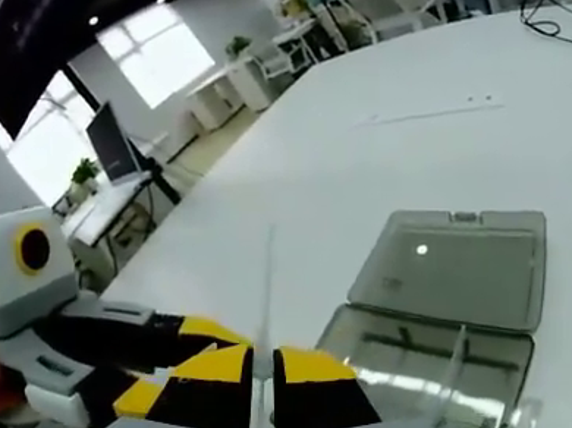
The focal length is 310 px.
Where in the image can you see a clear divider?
(267, 289)

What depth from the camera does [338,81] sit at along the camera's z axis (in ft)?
2.829

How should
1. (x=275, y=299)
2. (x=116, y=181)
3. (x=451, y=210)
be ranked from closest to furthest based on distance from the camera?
(x=451, y=210)
(x=275, y=299)
(x=116, y=181)

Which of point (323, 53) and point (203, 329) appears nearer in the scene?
point (203, 329)

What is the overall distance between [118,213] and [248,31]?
19.448 ft

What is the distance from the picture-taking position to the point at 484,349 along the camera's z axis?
0.176 m

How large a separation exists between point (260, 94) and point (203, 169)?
119.9 cm

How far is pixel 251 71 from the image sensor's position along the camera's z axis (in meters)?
3.550

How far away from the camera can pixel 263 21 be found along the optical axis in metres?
5.548

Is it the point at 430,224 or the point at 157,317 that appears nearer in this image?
the point at 157,317

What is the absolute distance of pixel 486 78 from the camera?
450 mm

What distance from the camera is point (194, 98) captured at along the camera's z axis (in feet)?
14.601

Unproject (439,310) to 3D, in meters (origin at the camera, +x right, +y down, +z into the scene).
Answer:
(0.122, 0.075, 0.215)

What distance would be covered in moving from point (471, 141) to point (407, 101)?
21.3cm

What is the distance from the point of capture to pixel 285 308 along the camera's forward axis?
34.4 centimetres

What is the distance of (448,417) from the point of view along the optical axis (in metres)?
0.168

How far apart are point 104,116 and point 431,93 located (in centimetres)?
84.9

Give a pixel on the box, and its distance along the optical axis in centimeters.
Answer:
(423, 371), 20.8 centimeters

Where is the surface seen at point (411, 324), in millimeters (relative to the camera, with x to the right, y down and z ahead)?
(98, 85, 215)
